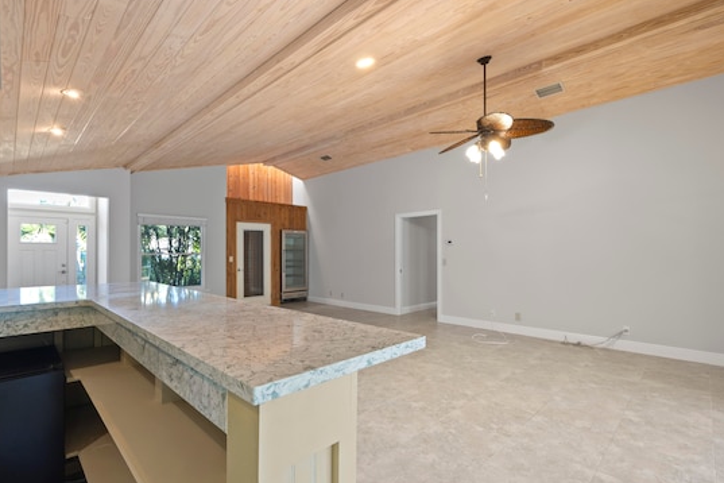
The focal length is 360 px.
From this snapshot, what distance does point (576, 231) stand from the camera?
4952mm

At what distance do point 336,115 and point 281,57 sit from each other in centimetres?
212

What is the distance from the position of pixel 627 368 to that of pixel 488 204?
9.49ft

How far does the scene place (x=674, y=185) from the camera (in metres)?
4.32

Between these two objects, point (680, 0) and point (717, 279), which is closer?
point (680, 0)

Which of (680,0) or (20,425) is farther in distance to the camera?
(680,0)

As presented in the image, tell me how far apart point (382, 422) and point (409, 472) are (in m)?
0.62

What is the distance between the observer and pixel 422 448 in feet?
7.44

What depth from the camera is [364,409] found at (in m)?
2.83

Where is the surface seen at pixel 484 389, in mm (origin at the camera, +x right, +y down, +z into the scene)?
(1117, 1357, 3253)

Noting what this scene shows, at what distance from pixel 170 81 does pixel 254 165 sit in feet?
19.6

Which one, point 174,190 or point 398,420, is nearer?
point 398,420

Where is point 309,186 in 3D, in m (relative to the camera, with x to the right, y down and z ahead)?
(-1.32, -1.33, 8.93)

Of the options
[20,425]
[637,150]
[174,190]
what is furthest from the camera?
[174,190]

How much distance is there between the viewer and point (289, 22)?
2.21 meters

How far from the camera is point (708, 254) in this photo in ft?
13.4

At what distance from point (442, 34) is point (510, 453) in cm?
305

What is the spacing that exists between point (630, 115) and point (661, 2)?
1.99 meters

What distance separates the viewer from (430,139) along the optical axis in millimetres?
6266

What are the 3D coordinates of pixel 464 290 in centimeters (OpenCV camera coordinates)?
(172, 84, 606)

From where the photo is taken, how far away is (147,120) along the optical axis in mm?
3261

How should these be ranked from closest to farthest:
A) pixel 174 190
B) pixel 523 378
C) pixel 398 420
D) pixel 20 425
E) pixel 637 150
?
pixel 20 425
pixel 398 420
pixel 523 378
pixel 637 150
pixel 174 190

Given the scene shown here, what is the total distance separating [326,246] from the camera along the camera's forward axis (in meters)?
8.48
